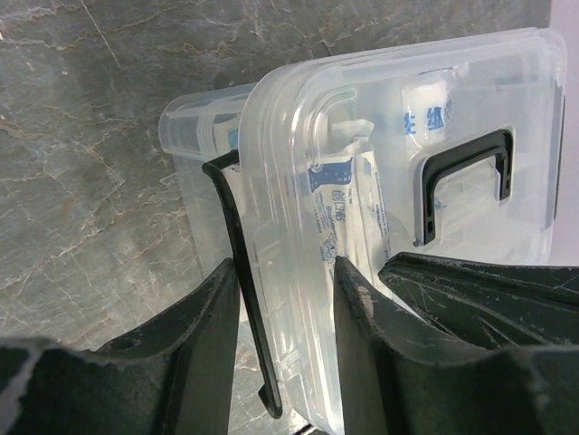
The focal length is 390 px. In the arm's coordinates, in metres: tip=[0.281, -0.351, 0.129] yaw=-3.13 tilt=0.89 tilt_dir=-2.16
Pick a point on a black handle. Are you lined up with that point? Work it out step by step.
Black handle: pixel (491, 145)
Going straight down, the gripper lands at: (286, 267)
Offset right in the image ≈ 0.119 m
Offset up in the image ≈ 0.046 m
Image right, in the arm's axes = (cos(yaw), sin(yaw)) = (cos(-3.13), sin(-3.13)) = (-1.000, -0.012)
Image up, in the arm's axes = (-sin(yaw), cos(yaw)) = (0.012, -1.000)
Move = offset right × image right + offset up × image up = 0.119 × (-1.000, -0.012) + 0.046 × (0.012, -1.000) = (-0.118, -0.047) m
Target = tip + move = (0.281, -0.351) + (-0.118, -0.047) = (0.163, -0.398) m
Distance to move = √((-0.118)² + (-0.047)²) = 0.127 m
Lined up (within 0.02 m)? 0.127 ≥ 0.02, so no
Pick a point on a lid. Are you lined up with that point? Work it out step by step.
Lid: pixel (401, 138)
Going straight down, the gripper lands at: (286, 267)
Offset right in the image ≈ 0.053 m
Offset up in the image ≈ 0.048 m
Image right, in the arm's axes = (cos(yaw), sin(yaw)) = (cos(-3.13), sin(-3.13)) = (-1.000, -0.012)
Image up, in the arm's axes = (-sin(yaw), cos(yaw)) = (0.012, -1.000)
Move = offset right × image right + offset up × image up = 0.053 × (-1.000, -0.012) + 0.048 × (0.012, -1.000) = (-0.052, -0.049) m
Target = tip + move = (0.281, -0.351) + (-0.052, -0.049) = (0.229, -0.400) m
Distance to move = √((-0.052)² + (-0.049)²) = 0.071 m
Lined up (within 0.02 m)? 0.071 ≥ 0.02, so no
